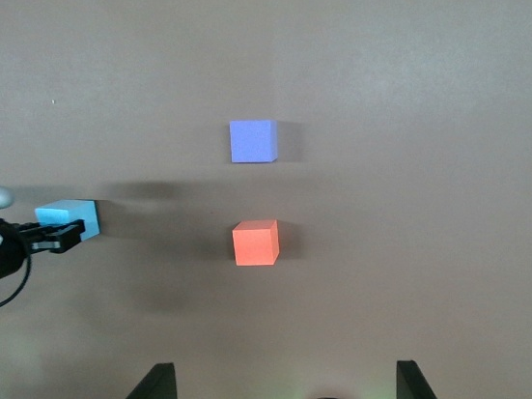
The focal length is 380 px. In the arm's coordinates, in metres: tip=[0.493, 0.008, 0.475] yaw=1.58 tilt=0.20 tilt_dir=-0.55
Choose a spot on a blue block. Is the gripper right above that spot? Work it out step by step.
Blue block: at (254, 137)
Where the gripper would land: (331, 187)
Error right in the image ≈ -0.110 m
Error up in the image ≈ 0.084 m
Image right, in the arm's axes = (cos(yaw), sin(yaw)) = (cos(1.58), sin(1.58)) = (-0.009, 1.000)
Image up, in the arm's axes = (-sin(yaw), cos(yaw)) = (-1.000, -0.009)
Move = error right * image right + error up * image up = -0.110 * (-0.009, 1.000) + 0.084 * (-1.000, -0.009) = (-0.083, -0.111) m
Target = tip + move = (0.493, 0.008) + (-0.083, -0.111) = (0.410, -0.103) m
Distance to move = sqrt((-0.083)^2 + (-0.111)^2) = 0.139 m
Lined up (within 0.02 m)? 0.139 >= 0.02, so no
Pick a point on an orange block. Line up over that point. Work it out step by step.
Orange block: at (256, 237)
Where the gripper would land: (331, 187)
Error right in the image ≈ -0.116 m
Error up in the image ≈ -0.069 m
Image right, in the arm's axes = (cos(yaw), sin(yaw)) = (cos(1.58), sin(1.58)) = (-0.009, 1.000)
Image up, in the arm's axes = (-sin(yaw), cos(yaw)) = (-1.000, -0.009)
Move = error right * image right + error up * image up = -0.116 * (-0.009, 1.000) + (-0.069) * (-1.000, -0.009) = (0.070, -0.115) m
Target = tip + move = (0.493, 0.008) + (0.070, -0.115) = (0.563, -0.107) m
Distance to move = sqrt(0.070^2 + (-0.115)^2) = 0.135 m
Already lined up (within 0.02 m)? 0.135 >= 0.02, so no
